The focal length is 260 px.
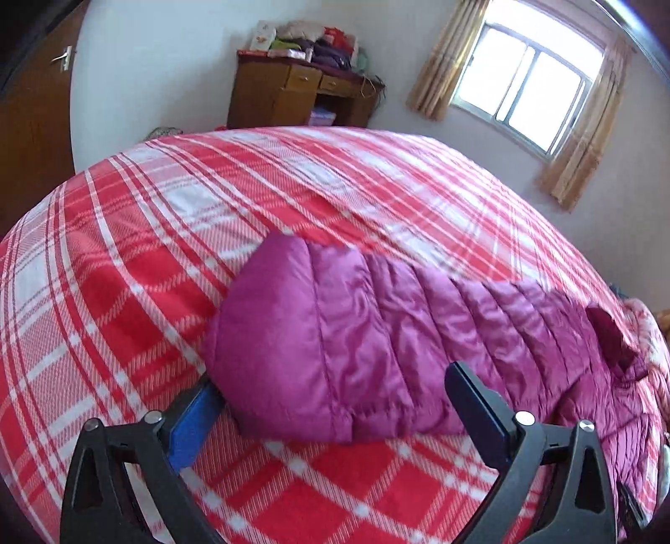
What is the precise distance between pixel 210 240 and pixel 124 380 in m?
0.110

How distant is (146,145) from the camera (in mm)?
250

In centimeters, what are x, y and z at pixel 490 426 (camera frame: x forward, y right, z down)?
(6.5, 5.1, 4.6)

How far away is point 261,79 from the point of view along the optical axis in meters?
1.197

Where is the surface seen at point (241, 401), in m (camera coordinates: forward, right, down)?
(0.086, -0.036, 0.043)

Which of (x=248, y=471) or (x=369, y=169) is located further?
(x=369, y=169)

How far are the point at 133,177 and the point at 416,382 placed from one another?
0.991 ft

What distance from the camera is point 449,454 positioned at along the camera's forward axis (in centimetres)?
11.7

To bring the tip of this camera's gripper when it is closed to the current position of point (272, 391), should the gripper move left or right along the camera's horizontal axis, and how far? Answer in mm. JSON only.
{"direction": "left", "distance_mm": 24}

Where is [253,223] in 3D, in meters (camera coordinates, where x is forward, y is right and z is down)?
(0.191, -0.065, -0.050)

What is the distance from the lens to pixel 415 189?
1.246 ft

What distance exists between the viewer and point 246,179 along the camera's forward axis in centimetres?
23.4

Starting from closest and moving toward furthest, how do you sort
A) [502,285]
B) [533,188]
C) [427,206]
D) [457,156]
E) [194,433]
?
[194,433] → [502,285] → [427,206] → [457,156] → [533,188]

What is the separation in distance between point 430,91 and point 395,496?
2.338 meters

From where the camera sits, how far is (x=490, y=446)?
0.062 meters

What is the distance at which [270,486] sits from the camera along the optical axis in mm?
82

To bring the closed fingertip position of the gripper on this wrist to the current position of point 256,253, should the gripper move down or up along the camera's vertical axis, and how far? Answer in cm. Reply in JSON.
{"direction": "up", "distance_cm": 5.4}

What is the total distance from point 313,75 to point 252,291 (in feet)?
5.751

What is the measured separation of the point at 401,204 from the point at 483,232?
16.8 centimetres

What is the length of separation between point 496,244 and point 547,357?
25.7 cm

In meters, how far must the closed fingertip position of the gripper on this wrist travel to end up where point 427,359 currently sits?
0.055

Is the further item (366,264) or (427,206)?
(427,206)

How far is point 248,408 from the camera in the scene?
0.086 meters

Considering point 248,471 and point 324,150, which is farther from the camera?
point 324,150

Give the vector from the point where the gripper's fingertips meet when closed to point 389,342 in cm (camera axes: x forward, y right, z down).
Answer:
(1.1, 3.0, -0.3)

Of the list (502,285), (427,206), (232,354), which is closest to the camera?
(232,354)

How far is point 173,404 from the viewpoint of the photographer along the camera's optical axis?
70 mm
